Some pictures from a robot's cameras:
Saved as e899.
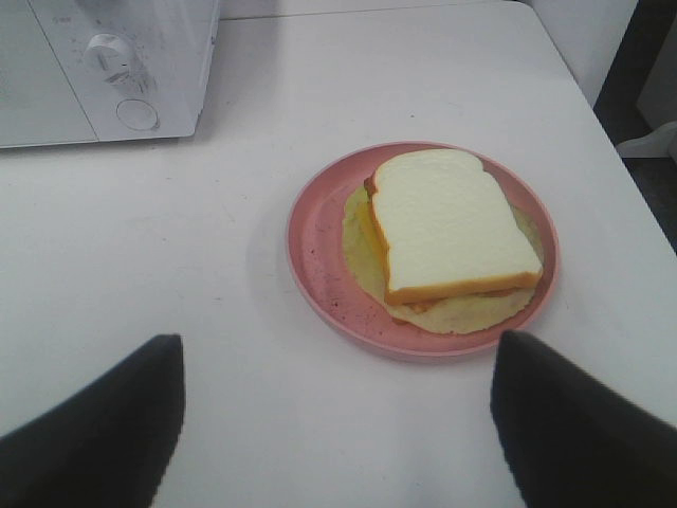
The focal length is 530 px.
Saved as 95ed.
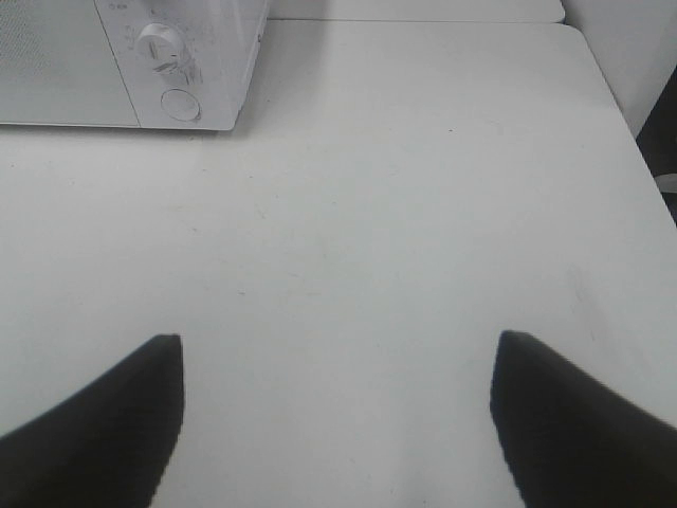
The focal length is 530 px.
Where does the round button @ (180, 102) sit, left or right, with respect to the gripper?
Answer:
left
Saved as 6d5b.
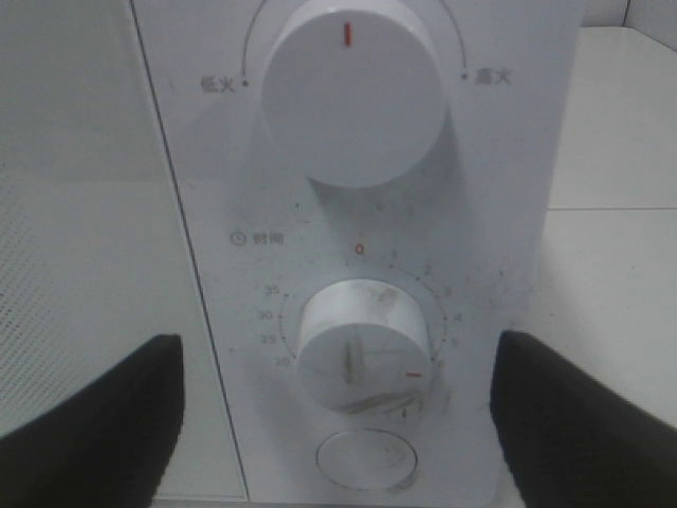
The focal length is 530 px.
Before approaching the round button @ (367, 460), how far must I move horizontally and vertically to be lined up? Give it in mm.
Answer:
11 right / 71 down
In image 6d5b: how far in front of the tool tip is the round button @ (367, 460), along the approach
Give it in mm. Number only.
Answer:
47
